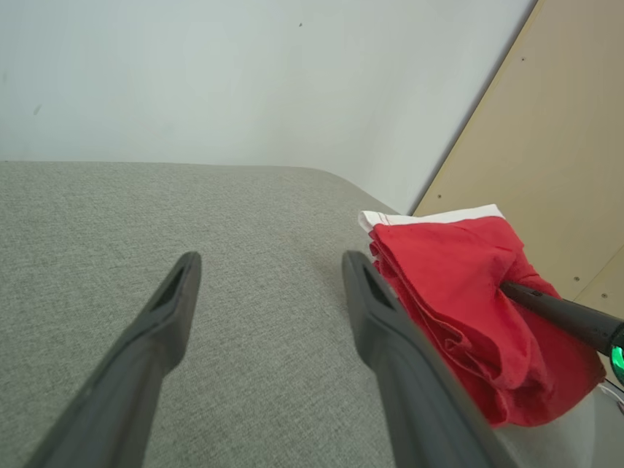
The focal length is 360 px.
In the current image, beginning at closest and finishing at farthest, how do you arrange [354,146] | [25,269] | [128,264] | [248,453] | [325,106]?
[248,453], [25,269], [128,264], [325,106], [354,146]

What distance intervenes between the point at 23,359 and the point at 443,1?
1.040m

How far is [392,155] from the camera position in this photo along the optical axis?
3.530 ft

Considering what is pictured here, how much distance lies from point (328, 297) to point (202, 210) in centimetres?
14.1

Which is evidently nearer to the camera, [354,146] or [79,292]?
[79,292]

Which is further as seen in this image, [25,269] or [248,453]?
[25,269]

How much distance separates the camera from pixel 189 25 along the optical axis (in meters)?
0.478

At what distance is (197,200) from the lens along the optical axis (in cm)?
33.8

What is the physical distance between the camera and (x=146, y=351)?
7.1 cm

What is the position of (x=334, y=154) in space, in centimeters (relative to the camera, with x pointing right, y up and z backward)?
(5.0, 18.8, -86.2)

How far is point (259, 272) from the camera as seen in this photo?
270 millimetres

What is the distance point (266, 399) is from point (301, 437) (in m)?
0.024

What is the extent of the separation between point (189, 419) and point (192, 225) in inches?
6.89

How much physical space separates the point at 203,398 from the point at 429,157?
1.167 meters

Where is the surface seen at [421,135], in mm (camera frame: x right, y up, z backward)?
(329, 297, -1142)

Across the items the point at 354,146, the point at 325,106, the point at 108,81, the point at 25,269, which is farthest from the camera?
the point at 354,146

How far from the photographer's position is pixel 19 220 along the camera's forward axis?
202 millimetres

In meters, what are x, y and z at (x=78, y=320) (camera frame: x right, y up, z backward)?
(-0.116, -0.043, -0.160)

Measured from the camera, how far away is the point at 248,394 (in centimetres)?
17.3

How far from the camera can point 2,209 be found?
0.205 m

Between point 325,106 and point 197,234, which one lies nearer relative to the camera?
point 197,234

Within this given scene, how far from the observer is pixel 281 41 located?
60.4cm

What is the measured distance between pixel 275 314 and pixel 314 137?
0.608m
